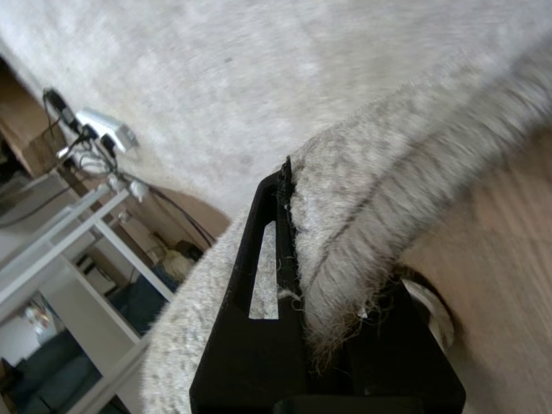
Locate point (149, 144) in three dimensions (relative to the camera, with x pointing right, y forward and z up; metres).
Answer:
(-0.247, 0.847, 0.123)

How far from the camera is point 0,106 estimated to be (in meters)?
1.310

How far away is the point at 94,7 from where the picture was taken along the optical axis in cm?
57.2

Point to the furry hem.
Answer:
[374,228]

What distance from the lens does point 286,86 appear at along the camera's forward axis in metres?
0.408

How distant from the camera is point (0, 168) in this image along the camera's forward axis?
1.671 meters

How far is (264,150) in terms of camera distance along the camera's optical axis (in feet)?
1.726

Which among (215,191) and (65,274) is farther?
(65,274)

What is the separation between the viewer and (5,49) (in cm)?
114.3

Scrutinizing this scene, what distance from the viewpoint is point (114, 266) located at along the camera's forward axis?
6.682ft

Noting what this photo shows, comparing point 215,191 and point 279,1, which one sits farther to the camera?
point 215,191

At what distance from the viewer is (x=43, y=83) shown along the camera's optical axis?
111.3 cm

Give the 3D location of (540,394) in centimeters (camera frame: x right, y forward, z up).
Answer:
(29.8, 48.6, -21.2)

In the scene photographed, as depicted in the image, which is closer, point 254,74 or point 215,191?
point 254,74

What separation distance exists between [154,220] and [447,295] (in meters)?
1.144

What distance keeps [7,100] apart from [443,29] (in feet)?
4.686

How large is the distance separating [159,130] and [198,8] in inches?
14.12

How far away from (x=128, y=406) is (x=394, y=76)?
1172 millimetres
